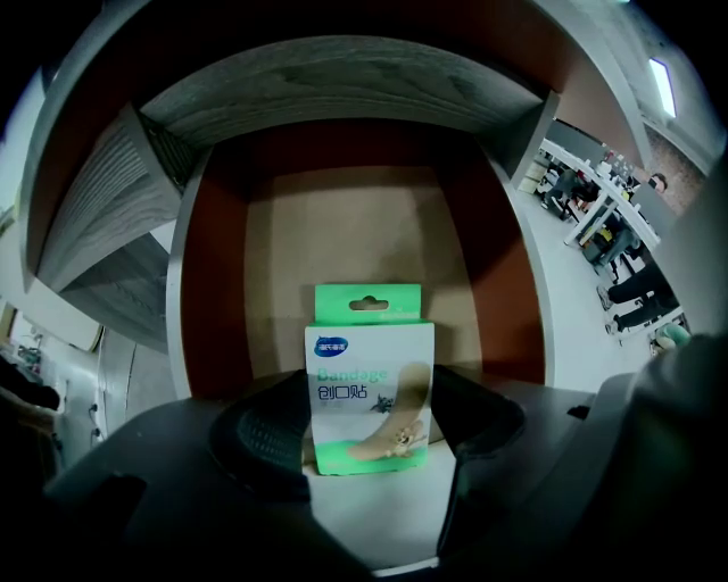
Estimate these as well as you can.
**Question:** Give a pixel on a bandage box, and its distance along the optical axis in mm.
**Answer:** (367, 341), 80 millimetres

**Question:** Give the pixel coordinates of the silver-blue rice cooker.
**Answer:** I can't see the silver-blue rice cooker here.

